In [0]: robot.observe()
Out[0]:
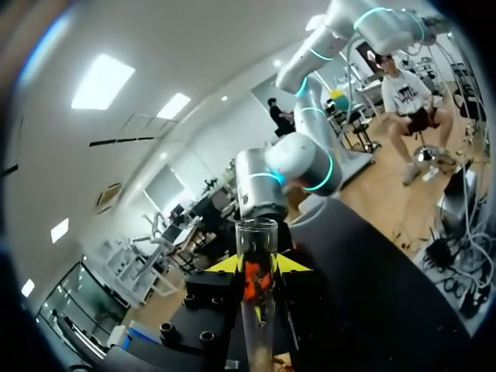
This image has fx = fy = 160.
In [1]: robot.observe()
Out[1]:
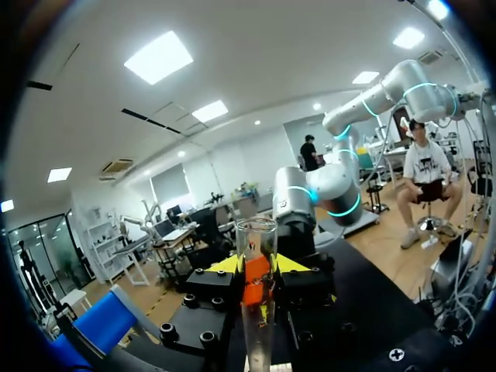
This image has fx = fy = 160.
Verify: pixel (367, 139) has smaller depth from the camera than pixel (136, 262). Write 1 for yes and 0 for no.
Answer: 0
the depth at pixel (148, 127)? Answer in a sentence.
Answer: It's 2.27 meters away.
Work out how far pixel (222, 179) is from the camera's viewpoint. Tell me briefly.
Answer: 5.14 meters or so.
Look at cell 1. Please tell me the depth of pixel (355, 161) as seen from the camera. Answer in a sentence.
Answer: That's 0.47 meters.
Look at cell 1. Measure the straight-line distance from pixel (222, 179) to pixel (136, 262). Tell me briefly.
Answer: Around 3.59 meters.
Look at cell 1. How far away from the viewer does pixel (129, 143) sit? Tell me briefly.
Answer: 2.38 meters or so.
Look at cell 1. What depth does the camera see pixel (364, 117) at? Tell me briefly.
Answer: Approximately 0.43 meters.
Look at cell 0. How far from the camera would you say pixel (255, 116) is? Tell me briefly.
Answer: Depth: 4.60 meters.
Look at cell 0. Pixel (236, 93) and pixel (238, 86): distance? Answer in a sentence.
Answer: The distance is about 0.39 meters.
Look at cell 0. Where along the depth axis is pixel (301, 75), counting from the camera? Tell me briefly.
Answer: 0.44 meters from the camera.
